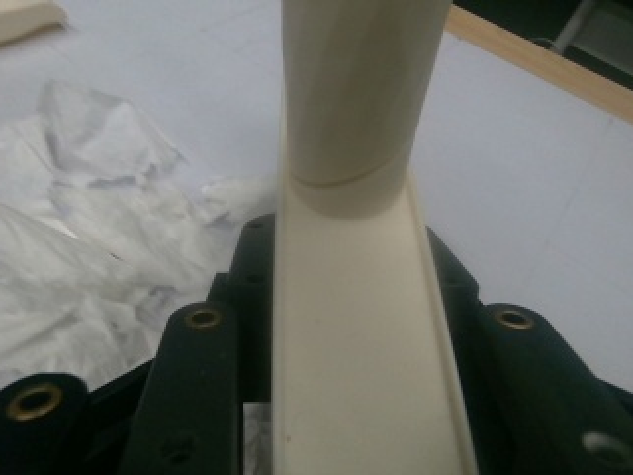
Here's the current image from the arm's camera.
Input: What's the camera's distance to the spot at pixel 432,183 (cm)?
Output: 22.8
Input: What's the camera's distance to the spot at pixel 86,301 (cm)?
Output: 15.4
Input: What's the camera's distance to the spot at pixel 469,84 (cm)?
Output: 29.5
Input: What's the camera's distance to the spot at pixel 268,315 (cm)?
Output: 7.9
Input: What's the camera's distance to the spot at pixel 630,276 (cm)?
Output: 21.5
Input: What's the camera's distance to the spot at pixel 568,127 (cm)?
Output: 28.5
